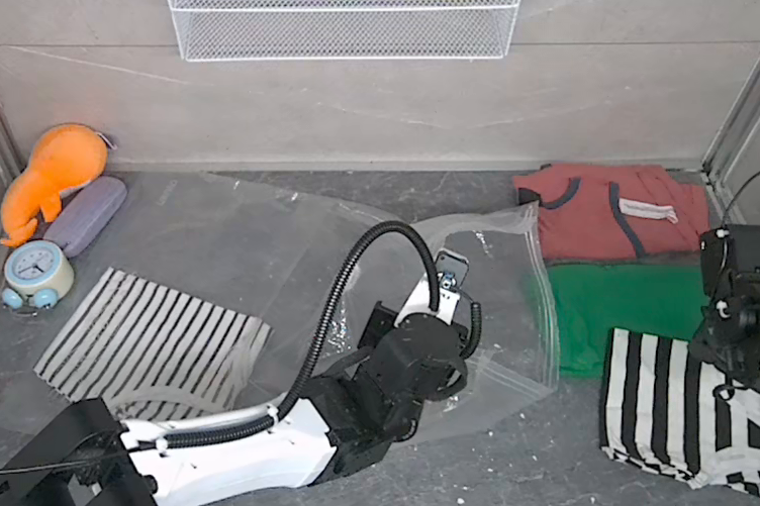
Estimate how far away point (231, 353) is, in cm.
99.2
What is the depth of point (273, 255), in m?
1.122
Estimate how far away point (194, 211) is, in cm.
117.7
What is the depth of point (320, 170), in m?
1.237
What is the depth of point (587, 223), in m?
1.134
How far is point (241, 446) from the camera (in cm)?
53.3
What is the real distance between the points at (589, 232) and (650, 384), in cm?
24.7
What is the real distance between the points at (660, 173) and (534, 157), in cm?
20.4
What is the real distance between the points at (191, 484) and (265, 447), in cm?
7.8
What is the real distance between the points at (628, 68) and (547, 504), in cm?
65.0
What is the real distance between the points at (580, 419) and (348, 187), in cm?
50.6
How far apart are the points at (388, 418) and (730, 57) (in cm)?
84.4
